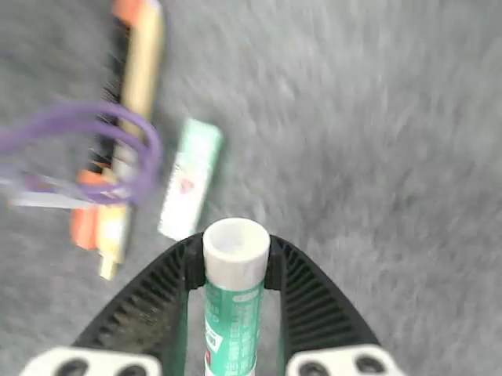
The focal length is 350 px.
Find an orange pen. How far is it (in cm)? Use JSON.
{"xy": [89, 225], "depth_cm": 19.3}
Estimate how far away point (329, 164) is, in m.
0.199
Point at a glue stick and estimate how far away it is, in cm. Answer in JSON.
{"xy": [234, 309], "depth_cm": 12.2}
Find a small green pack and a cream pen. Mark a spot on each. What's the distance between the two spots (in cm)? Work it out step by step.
Small green pack: at (189, 180), depth ~ 18.4 cm
Cream pen: at (145, 59), depth ~ 18.3 cm
Difference across the image ~ 6.6 cm
Depth difference = 18.4 - 18.3 = 0.1 cm
Distance = sqrt(difference across the image**2 + depth difference**2) = sqrt(6.6**2 + 0.1**2) = 6.6 cm
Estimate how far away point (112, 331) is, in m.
0.083
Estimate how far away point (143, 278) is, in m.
0.103
